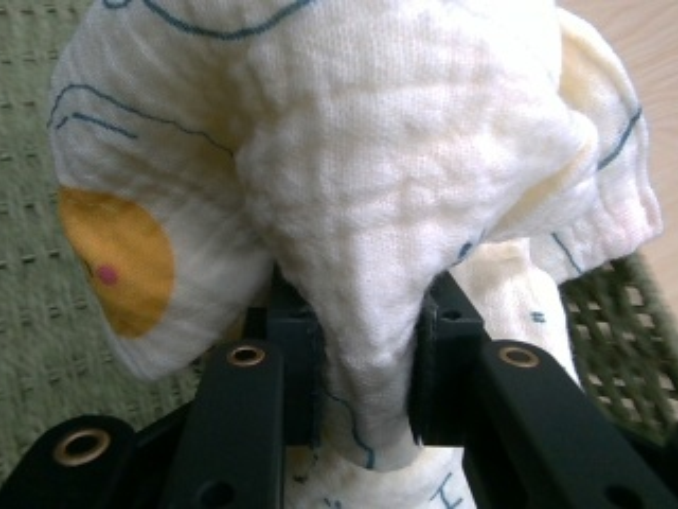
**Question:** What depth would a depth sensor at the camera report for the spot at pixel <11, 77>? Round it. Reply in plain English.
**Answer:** It's roughly 0.20 meters from the lens.

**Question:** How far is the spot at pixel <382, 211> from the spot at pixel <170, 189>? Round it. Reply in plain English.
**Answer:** Just about 0.04 meters.

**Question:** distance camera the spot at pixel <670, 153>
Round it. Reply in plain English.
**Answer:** It's 0.39 meters away.

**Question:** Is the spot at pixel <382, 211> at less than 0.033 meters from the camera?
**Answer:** no

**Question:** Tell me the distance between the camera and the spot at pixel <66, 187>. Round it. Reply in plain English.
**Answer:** It's roughly 0.09 meters from the lens.

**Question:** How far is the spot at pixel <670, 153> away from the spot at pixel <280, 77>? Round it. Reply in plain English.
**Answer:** The distance is about 0.43 meters.

